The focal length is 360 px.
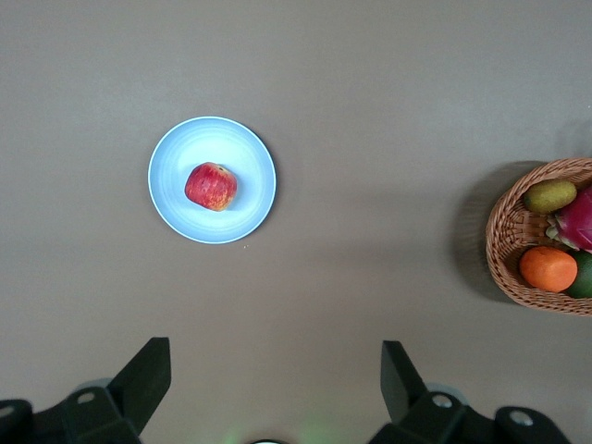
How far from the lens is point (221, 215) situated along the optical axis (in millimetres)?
585

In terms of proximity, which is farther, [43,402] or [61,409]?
[43,402]

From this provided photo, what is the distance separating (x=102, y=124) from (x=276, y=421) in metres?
0.606

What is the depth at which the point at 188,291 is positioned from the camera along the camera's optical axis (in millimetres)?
621

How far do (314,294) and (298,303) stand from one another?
3.4 centimetres

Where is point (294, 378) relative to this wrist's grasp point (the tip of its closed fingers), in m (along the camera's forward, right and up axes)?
(0.495, 0.002, -0.220)

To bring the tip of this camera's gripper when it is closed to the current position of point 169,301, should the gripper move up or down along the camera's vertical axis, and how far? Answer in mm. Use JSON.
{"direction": "down", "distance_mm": 69}

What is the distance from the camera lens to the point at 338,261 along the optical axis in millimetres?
615

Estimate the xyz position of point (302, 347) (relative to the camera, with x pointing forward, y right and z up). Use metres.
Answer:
(0.646, 0.006, -0.219)

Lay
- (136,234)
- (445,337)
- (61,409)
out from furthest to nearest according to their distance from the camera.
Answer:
(445,337)
(136,234)
(61,409)

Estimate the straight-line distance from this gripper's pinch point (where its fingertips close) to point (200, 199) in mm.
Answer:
388

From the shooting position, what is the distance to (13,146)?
1.855 ft

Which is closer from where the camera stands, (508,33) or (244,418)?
(508,33)

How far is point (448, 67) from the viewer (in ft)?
1.817

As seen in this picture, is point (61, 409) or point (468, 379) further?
point (468, 379)

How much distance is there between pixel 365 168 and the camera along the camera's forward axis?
584 millimetres

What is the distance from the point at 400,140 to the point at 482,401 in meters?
0.518

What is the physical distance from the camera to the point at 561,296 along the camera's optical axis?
1.929ft

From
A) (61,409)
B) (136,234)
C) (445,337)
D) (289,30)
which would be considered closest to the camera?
(61,409)

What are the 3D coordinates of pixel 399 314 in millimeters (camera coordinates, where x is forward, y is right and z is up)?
(638, 179, -158)

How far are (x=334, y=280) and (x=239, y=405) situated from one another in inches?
11.86

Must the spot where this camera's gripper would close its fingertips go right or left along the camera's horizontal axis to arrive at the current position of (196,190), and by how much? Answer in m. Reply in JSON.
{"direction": "left", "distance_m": 0.136}

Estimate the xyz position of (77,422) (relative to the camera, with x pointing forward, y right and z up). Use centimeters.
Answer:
(9.5, -6.0, -5.3)

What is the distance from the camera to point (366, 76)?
0.555 m

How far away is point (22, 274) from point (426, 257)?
695 millimetres

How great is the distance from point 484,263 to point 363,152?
0.949 feet

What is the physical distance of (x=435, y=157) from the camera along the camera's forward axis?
0.583 metres
